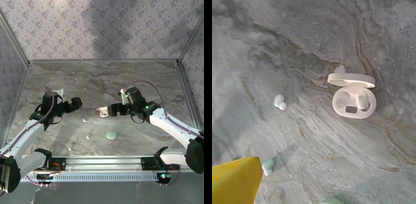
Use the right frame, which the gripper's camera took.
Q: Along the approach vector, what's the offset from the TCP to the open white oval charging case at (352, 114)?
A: 122 mm
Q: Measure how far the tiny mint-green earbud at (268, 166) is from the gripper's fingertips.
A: 227 mm
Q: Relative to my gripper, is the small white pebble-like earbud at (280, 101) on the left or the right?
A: left
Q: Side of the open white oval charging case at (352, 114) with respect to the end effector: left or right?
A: right
